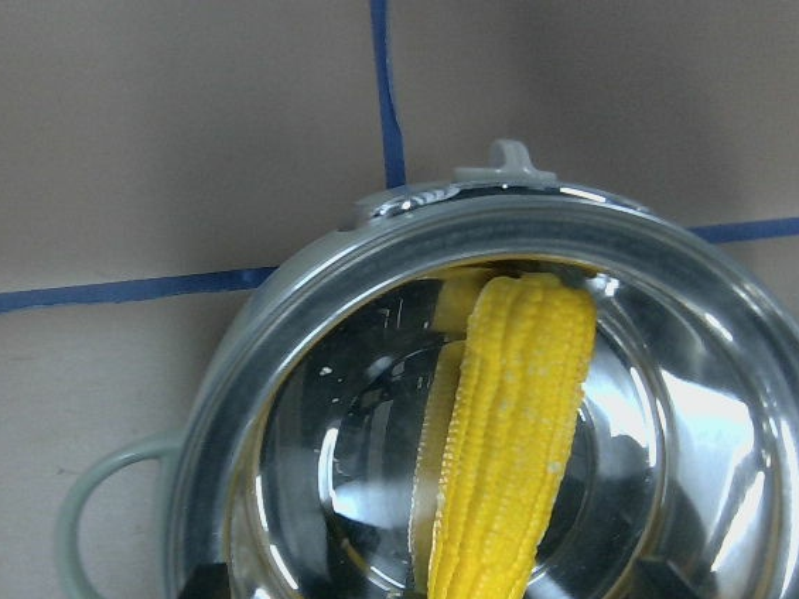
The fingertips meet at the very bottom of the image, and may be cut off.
Compared with the jaws, is the corn at 532,325 on the left or the right?
A) right
B) left

A) right

my fingertips and the pot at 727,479: how far apart?
A) 2.0 inches
B) 3.6 inches
C) 6.6 inches

C) 6.6 inches

Looking down the gripper's axis, how far ahead of the tips is the corn at 532,325?
A) 7.2 inches
B) 28.7 inches
C) 3.6 inches
D) 14.4 inches

C) 3.6 inches

